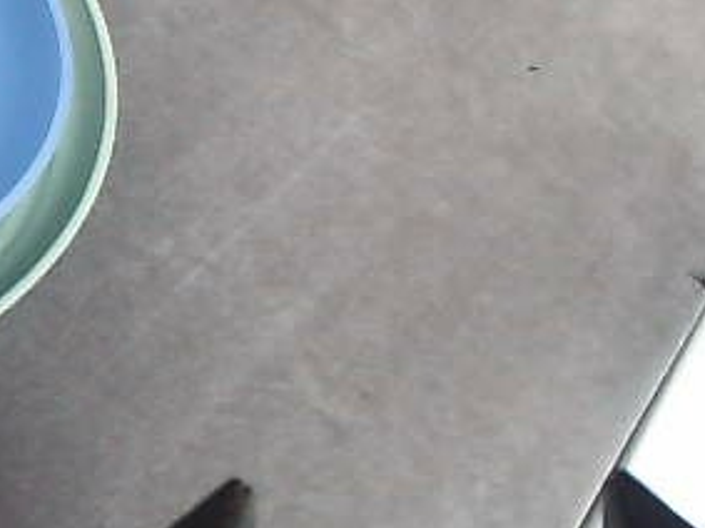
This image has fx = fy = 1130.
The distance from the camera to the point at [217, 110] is 38 centimeters.
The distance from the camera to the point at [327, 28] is 41 centimeters.
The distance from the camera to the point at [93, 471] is 32 centimeters.
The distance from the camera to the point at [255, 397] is 34 centimeters.
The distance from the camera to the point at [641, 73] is 46 centimeters.
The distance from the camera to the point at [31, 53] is 32 centimeters.
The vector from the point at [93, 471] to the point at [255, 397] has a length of 5 centimeters.
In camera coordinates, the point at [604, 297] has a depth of 40 centimeters.
